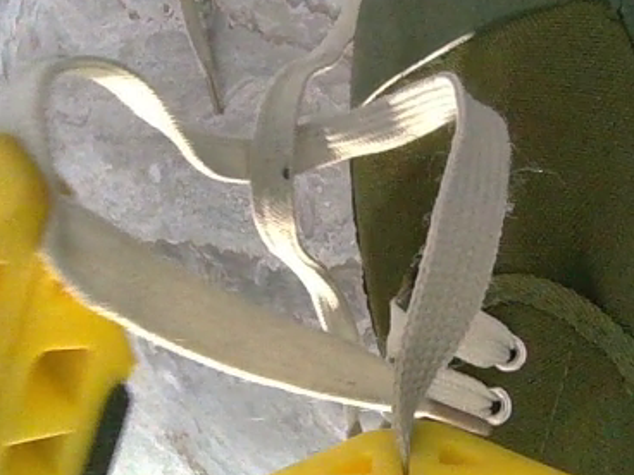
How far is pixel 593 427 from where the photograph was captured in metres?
0.130

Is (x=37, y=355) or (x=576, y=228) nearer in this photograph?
(x=37, y=355)

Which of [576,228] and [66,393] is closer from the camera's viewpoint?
[66,393]

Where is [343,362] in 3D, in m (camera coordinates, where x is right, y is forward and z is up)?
(0.004, 0.098, -0.018)

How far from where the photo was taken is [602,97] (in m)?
0.132

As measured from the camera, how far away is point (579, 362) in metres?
0.132

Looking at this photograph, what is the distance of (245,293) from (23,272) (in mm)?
234

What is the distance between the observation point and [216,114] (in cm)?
31.2

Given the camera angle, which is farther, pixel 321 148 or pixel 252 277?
pixel 252 277

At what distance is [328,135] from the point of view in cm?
13.8

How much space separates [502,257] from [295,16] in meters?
0.155

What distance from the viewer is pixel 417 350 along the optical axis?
90 millimetres

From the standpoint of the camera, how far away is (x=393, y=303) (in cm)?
18.5

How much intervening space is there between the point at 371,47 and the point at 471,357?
89 mm

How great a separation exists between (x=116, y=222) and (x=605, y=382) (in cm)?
33.2

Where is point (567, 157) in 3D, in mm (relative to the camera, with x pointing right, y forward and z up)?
(52, 135, 17)

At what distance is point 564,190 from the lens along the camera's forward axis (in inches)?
5.31

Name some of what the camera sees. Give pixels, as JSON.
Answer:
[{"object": "white laces", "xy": [440, 224]}]
